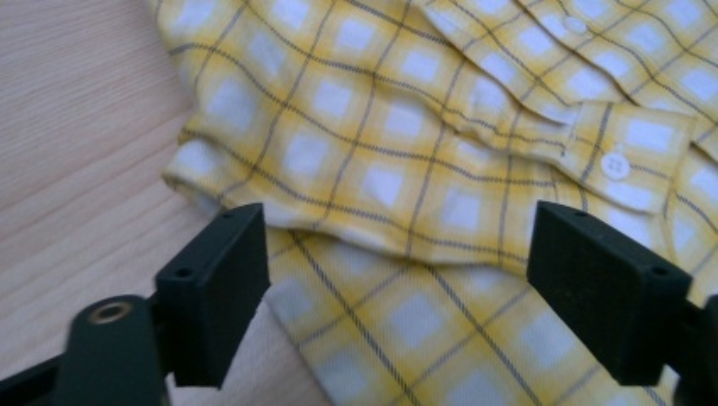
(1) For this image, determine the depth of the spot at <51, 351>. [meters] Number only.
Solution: 0.115
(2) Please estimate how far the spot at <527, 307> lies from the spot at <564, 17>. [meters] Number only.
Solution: 0.133
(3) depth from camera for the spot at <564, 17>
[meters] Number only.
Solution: 0.166
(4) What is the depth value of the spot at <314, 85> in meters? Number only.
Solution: 0.144
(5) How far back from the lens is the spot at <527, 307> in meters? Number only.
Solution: 0.121
